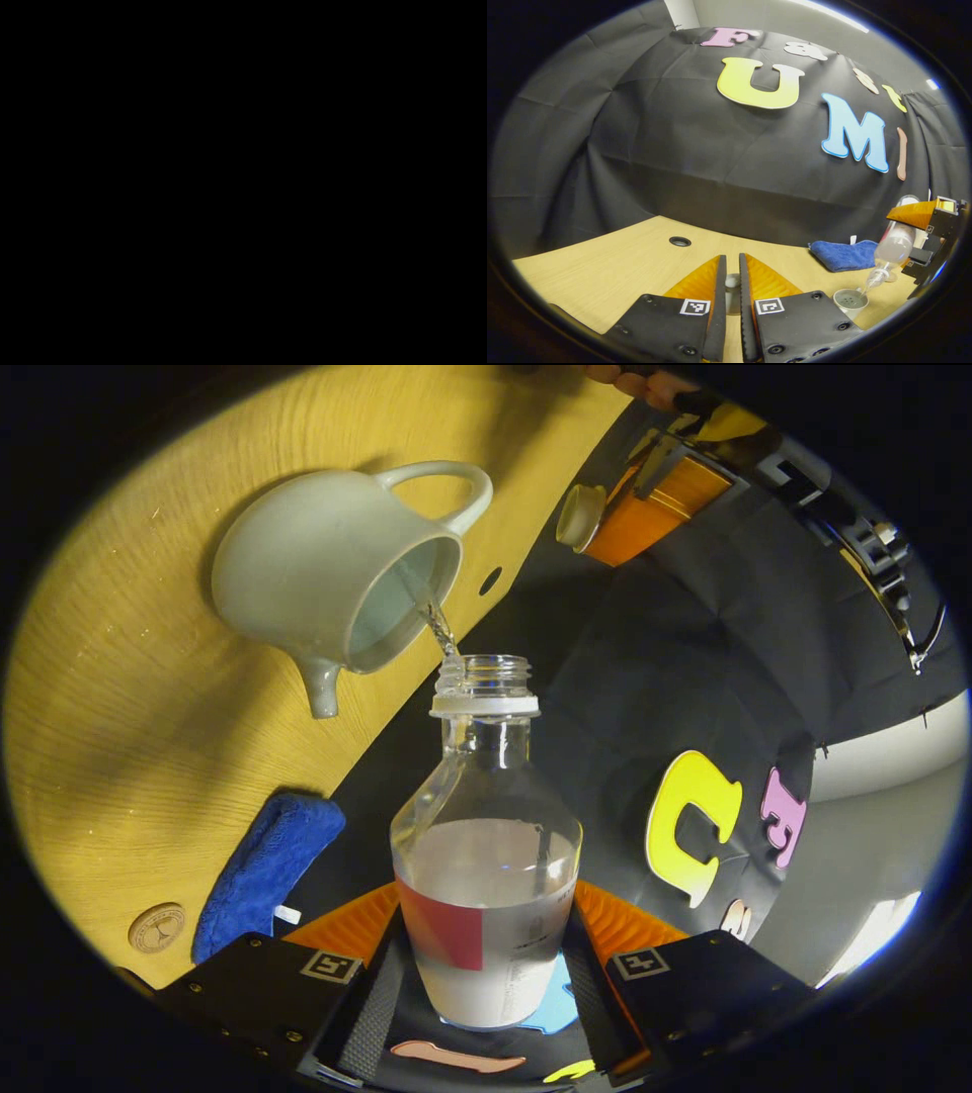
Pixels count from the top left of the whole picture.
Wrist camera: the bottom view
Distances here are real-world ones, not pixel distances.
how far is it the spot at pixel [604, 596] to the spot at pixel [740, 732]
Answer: About 48.7 cm
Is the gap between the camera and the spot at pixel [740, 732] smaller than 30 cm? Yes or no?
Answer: No
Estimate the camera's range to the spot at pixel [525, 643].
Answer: About 56.5 cm
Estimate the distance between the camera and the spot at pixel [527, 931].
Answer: About 7.2 cm
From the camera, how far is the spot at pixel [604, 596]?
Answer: About 55.7 cm
